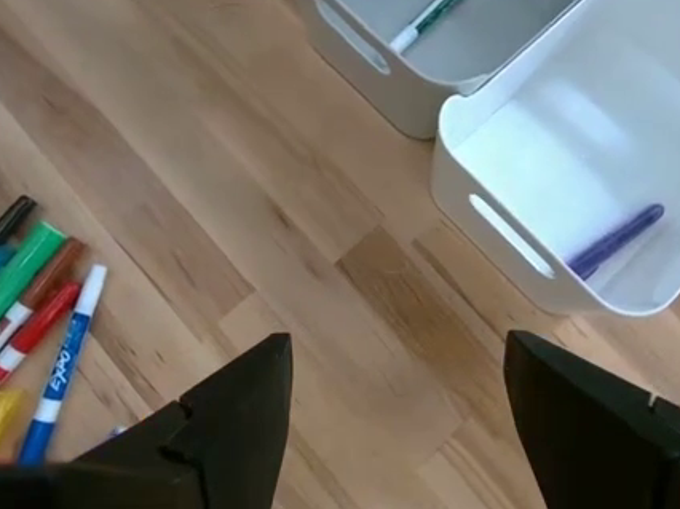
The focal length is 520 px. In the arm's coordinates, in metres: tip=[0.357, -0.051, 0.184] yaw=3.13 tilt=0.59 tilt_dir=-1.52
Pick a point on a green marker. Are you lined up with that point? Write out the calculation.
Green marker: at (439, 13)
Where the gripper would land: (388, 375)
Error right in the picture: about 0.036 m
Error up in the picture: about 0.233 m
Picture right, in the arm's axes = (cos(yaw), sin(yaw)) = (cos(3.13), sin(3.13)) = (-1.000, 0.012)
Picture up, in the arm's axes = (-sin(yaw), cos(yaw)) = (-0.012, -1.000)
Move = error right * picture right + error up * picture up = 0.036 * (-1.000, 0.012) + 0.233 * (-0.012, -1.000) = (-0.039, -0.233) m
Goal = tip + move = (0.357, -0.051) + (-0.039, -0.233) = (0.318, -0.284) m
Distance to move = sqrt((-0.039)^2 + (-0.233)^2) = 0.236 m
Lined up (within 0.02 m)? 0.236 >= 0.02, so no
